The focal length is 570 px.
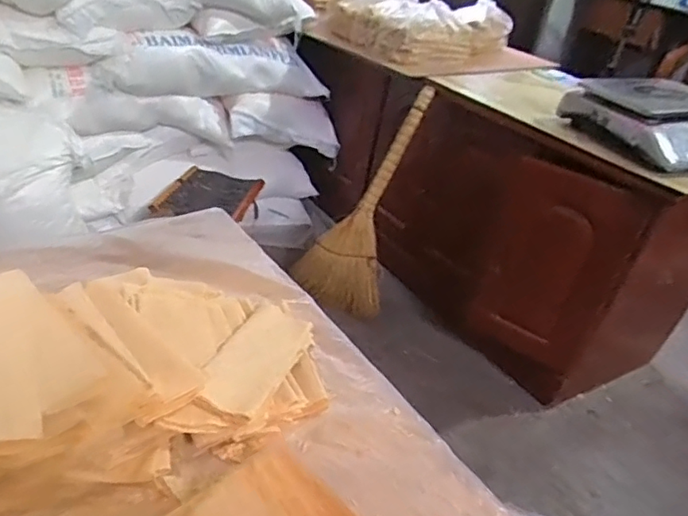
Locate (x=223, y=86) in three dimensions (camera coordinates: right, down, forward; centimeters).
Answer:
(-41.4, -57.5, 195.4)

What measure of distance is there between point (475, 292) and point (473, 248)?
0.488ft

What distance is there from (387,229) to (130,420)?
1.47 meters

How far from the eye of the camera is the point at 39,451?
0.53 meters

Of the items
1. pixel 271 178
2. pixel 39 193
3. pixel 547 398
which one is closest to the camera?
pixel 39 193

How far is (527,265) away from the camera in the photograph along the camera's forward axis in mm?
1650

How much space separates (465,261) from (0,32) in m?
1.48

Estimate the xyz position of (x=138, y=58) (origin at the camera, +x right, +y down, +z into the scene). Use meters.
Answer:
(-0.634, -0.607, 1.751)

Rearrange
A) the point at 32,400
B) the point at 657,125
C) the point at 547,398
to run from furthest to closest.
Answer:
the point at 547,398
the point at 657,125
the point at 32,400

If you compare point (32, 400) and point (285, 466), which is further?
point (285, 466)

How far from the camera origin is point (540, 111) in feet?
5.49

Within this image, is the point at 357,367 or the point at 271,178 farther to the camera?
the point at 271,178

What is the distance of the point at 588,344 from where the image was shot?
1.79 meters

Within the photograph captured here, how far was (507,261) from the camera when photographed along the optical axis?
5.500 feet

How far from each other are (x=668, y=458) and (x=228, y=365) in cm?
136.2

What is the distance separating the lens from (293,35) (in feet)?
6.57

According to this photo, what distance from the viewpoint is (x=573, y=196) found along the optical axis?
4.723 feet

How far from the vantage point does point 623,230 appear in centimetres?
143.6

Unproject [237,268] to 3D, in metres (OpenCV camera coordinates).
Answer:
(-0.211, 0.023, 1.108)

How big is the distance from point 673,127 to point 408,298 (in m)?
0.93

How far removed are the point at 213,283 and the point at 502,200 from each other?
2.920 feet

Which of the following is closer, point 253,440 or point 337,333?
point 253,440

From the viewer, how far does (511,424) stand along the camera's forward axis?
4.967ft
